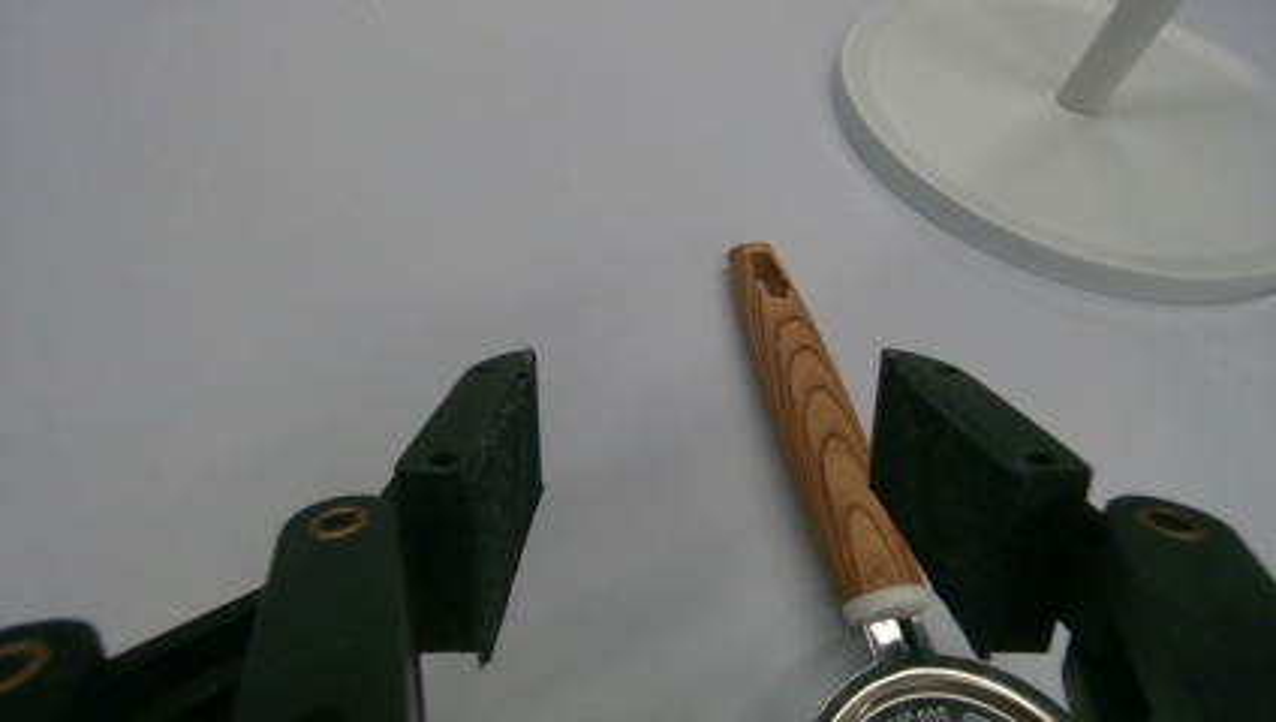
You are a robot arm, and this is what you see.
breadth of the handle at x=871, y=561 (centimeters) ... 2.0
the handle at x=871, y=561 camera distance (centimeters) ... 14.4
